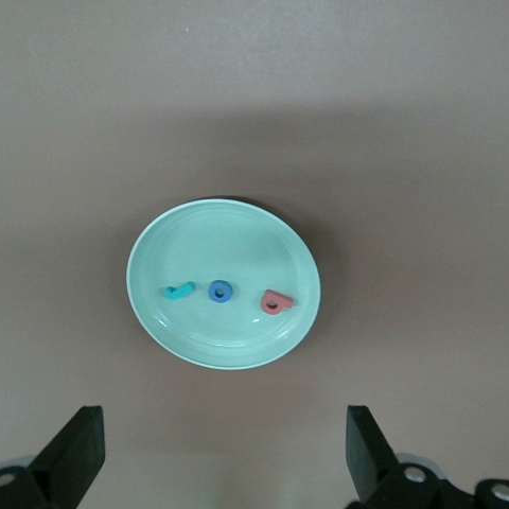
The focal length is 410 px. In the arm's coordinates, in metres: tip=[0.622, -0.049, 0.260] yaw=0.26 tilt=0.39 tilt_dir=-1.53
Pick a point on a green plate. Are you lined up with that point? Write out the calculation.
Green plate: at (148, 318)
Spot straight below the gripper: (262, 210)
Gap right in the image ≈ -0.124 m
Gap up in the image ≈ -0.125 m
Image right, in the arm's axes = (cos(yaw), sin(yaw)) = (cos(0.26), sin(0.26)) = (0.966, 0.257)
Image up, in the arm's axes = (-sin(yaw), cos(yaw)) = (-0.257, 0.966)
Move = gap right × image right + gap up × image up = -0.124 × (0.966, 0.257) + (-0.125) × (-0.257, 0.966) = (-0.088, -0.153) m
Goal = tip + move = (0.622, -0.049) + (-0.088, -0.153) = (0.534, -0.202) m
Length of the move = √((-0.088)² + (-0.153)²) = 0.177 m
Lined up (within 0.02 m)? 0.177 ≥ 0.02, so no
